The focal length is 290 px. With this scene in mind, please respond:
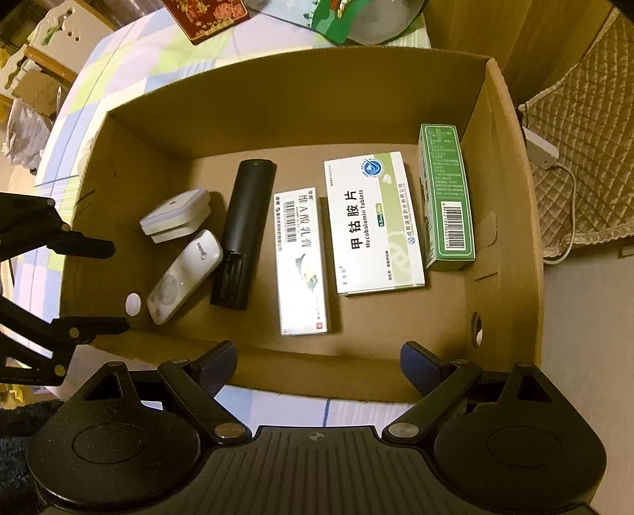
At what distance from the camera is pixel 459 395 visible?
0.068 m

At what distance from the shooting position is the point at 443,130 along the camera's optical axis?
198 millimetres

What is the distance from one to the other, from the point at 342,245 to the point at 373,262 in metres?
0.028

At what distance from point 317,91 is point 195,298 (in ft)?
0.728

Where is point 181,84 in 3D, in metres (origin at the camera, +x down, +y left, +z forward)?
(-0.149, 0.105, 0.180)

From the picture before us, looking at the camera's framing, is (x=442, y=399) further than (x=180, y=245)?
No

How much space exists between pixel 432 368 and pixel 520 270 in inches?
3.02

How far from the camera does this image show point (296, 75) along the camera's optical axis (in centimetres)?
18.0

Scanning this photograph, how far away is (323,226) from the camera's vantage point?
0.255 m

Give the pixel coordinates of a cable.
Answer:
(573, 198)

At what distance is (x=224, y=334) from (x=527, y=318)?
9.76 inches

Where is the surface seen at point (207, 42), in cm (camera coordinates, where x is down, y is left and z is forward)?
(-36.5, 17.0, 33.9)

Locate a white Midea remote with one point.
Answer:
(184, 275)

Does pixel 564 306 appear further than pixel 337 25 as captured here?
Yes

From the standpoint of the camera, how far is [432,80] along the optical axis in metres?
0.167

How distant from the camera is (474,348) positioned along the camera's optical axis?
0.200m

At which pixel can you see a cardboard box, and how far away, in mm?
(309, 99), 208 mm

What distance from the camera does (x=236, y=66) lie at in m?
0.169

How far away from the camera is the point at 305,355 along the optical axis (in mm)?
245

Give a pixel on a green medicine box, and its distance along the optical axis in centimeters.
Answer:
(446,196), 19.2 centimeters

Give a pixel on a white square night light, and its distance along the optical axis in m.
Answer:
[176,214], 0.237 m

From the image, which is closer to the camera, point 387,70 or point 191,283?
point 387,70

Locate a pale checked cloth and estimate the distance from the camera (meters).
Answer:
(119, 67), 0.388 meters
